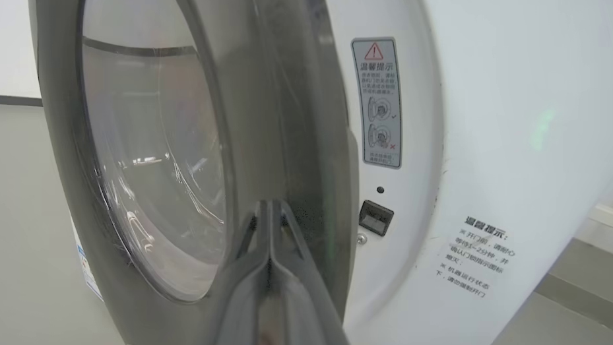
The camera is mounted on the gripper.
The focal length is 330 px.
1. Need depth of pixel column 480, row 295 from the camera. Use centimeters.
22.3 centimeters, roughly.
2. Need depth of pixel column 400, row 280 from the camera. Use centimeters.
25.8 centimeters, roughly.
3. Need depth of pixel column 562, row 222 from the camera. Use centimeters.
18.1 centimeters, roughly.
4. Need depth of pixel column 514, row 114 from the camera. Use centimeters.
18.5 centimeters, roughly.
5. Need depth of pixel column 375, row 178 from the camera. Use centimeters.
24.1 centimeters, roughly.
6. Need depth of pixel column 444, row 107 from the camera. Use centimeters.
20.6 centimeters, roughly.
